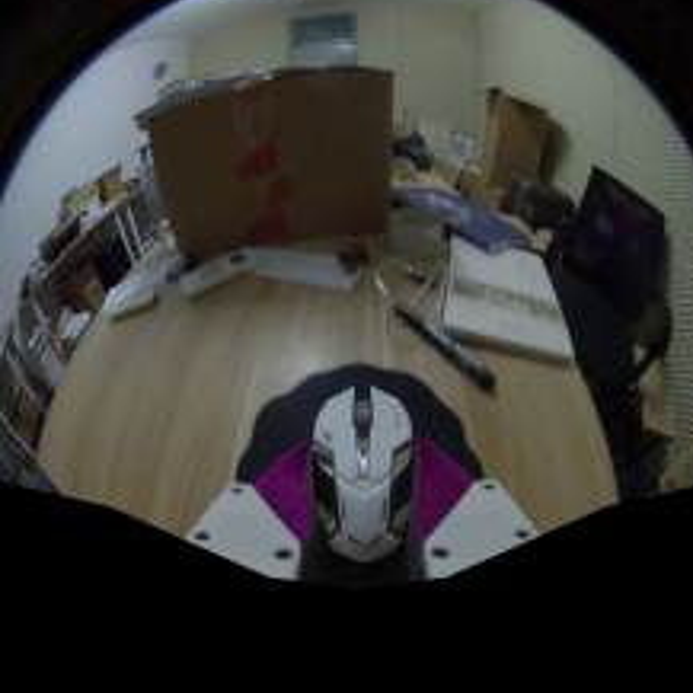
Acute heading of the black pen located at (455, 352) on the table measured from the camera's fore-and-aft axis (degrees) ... 32°
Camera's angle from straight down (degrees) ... 42°
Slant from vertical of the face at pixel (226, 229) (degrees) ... 3°
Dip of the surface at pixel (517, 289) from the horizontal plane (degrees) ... 1°
